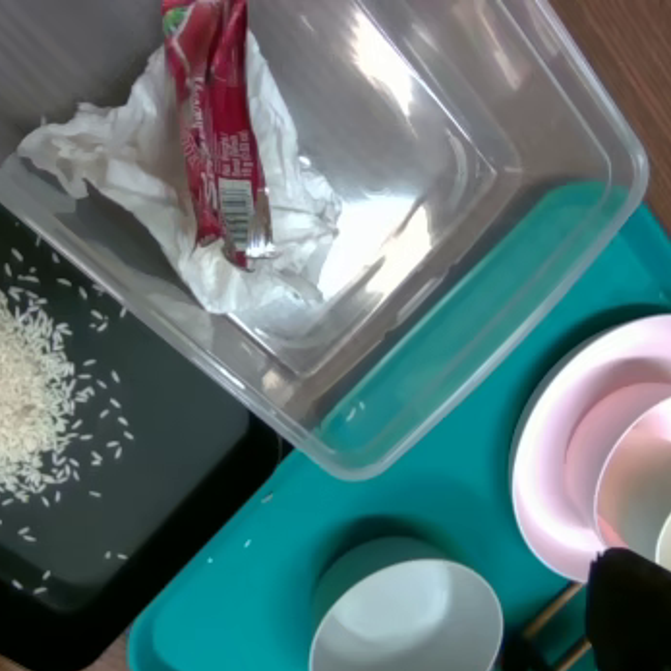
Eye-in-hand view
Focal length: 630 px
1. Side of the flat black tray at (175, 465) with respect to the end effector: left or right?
Left.
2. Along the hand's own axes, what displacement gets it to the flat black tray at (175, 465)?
66 mm to the left / 143 mm down / 220 mm forward.
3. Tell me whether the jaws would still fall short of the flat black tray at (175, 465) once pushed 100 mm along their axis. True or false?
True.
